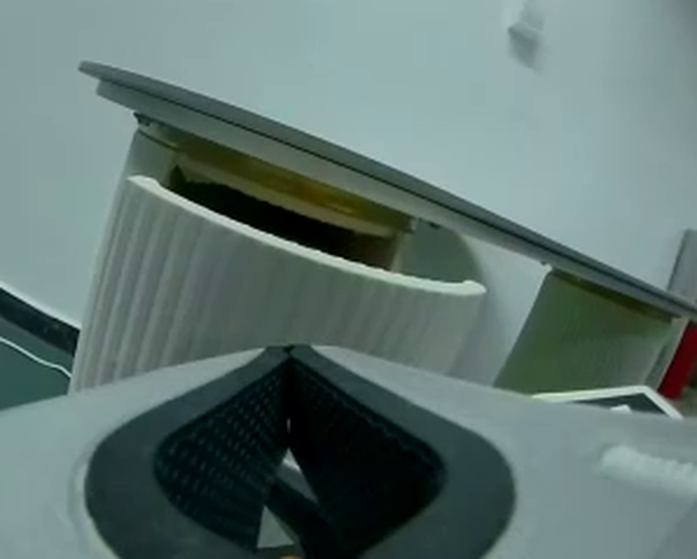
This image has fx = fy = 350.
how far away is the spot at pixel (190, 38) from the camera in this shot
Somewhere near 0.656 m.
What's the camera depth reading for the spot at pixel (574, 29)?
Depth: 0.833 m.
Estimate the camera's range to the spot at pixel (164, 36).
The camera is 0.641 m from the spot at pixel (164, 36).
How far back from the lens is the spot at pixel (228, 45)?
The depth is 0.681 m.
